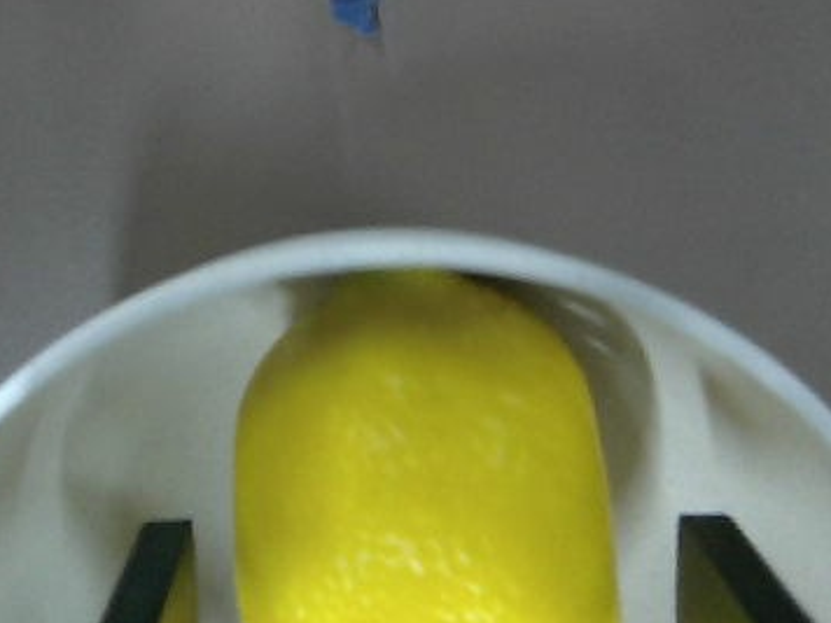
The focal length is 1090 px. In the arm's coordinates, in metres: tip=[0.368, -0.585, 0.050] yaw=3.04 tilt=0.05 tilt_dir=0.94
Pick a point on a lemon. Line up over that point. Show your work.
Lemon: pixel (423, 502)
Spot straight below the gripper: (432, 565)
Error right in the picture ≈ -0.001 m
Error up in the picture ≈ 0.013 m
Picture right, in the arm's axes = (cos(yaw), sin(yaw)) = (cos(3.04), sin(3.04)) = (-0.995, 0.101)
Picture up, in the arm's axes = (-sin(yaw), cos(yaw)) = (-0.101, -0.995)
Move = error right · picture right + error up · picture up = -0.001 · (-0.995, 0.101) + 0.013 · (-0.101, -0.995) = (0.000, -0.013) m
Goal = tip + move = (0.368, -0.585) + (0.000, -0.013) = (0.368, -0.598) m
Distance to move = √(0.000² + (-0.013)²) = 0.013 m
Lined up already (within 0.02 m)? 0.013 < 0.02, so yes
